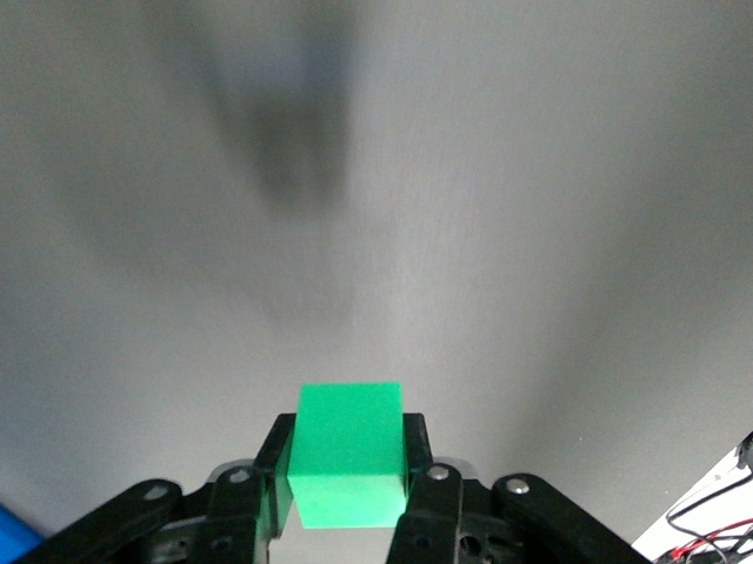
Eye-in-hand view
(1) Would the green cube go between two walls 45 mm apart? (yes/no)
Solution: Yes
